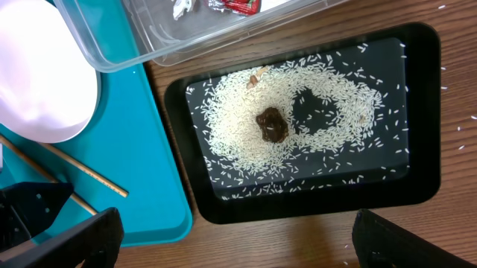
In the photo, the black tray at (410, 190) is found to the right of the gripper.
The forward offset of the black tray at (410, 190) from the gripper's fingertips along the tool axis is 6 in.
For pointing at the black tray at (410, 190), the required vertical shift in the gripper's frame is down.
